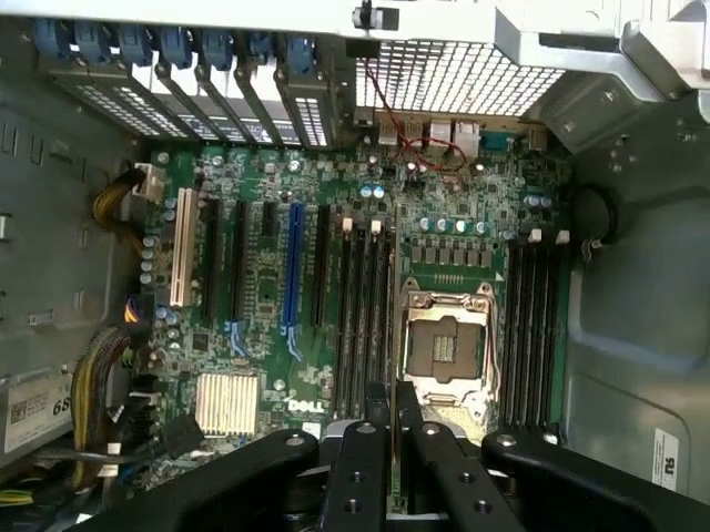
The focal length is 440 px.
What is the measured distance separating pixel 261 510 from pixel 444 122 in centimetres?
27.2

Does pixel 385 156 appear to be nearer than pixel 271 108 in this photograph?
No

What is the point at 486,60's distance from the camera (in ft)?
0.723

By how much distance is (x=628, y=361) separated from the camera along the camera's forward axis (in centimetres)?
25.3

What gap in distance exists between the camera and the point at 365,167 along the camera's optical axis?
0.329 m

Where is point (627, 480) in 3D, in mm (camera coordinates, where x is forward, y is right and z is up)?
(84, 53, -41)

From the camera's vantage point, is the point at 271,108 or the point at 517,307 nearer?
the point at 271,108

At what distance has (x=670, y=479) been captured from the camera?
0.211 meters

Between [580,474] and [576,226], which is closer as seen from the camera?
[580,474]

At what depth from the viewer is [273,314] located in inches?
12.88

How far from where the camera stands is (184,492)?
8.0cm

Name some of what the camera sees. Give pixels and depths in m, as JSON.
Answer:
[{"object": "processor socket", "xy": [443, 349], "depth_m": 0.323}, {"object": "motherboard", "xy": [267, 288], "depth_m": 0.328}]

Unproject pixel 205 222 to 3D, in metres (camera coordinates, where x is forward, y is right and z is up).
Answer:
(0.327, -0.111, 0.037)

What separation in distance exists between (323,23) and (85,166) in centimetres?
18.1

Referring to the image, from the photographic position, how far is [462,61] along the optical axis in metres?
0.223

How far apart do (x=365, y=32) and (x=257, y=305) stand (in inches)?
8.19

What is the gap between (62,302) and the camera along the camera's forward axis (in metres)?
0.254

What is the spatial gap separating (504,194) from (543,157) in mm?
41
